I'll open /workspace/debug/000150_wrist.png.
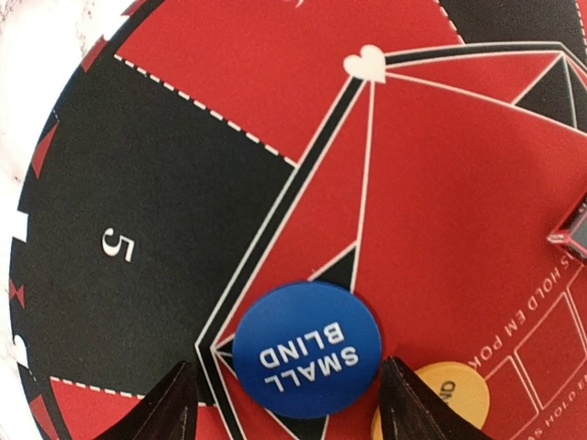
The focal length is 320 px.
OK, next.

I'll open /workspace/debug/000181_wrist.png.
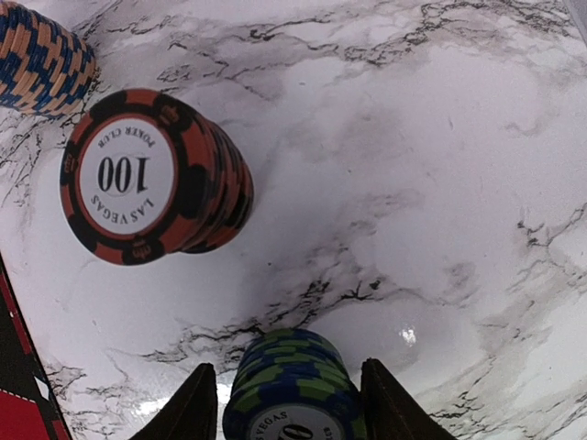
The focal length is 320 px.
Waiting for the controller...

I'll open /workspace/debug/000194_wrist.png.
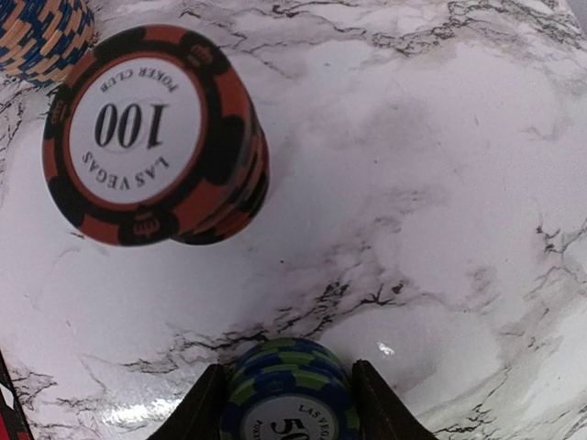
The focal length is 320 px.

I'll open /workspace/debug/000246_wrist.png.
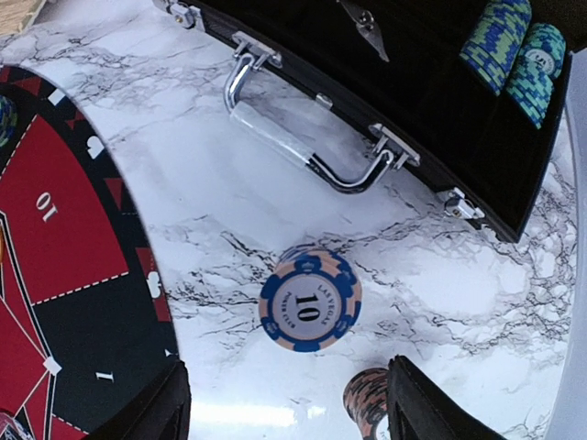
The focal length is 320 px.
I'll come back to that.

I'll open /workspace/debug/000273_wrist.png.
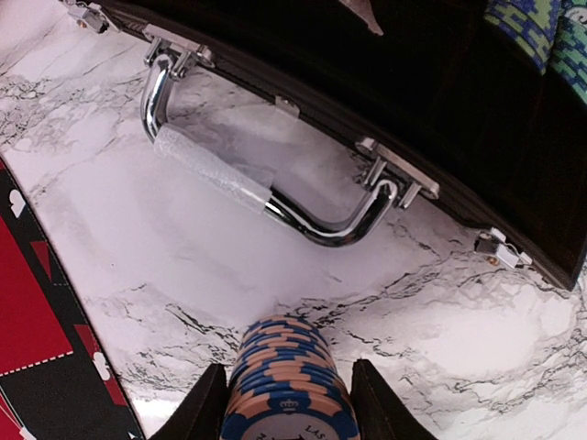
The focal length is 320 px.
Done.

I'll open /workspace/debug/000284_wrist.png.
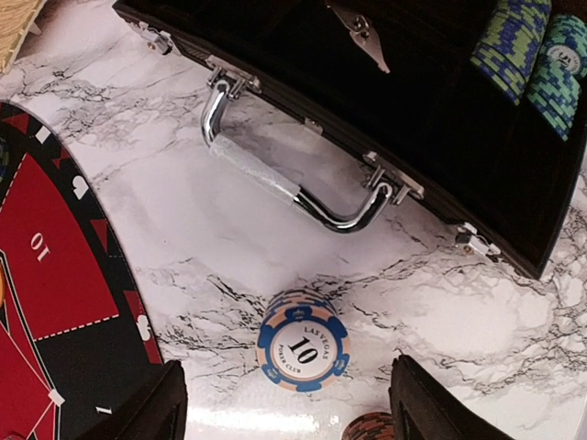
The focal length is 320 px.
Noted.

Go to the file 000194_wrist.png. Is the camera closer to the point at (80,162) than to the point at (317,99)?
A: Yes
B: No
A
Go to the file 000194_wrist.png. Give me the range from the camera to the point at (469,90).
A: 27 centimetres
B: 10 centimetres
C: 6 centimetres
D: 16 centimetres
B
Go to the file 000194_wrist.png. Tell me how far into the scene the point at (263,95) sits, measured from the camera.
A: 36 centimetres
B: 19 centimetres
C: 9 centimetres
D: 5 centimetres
C
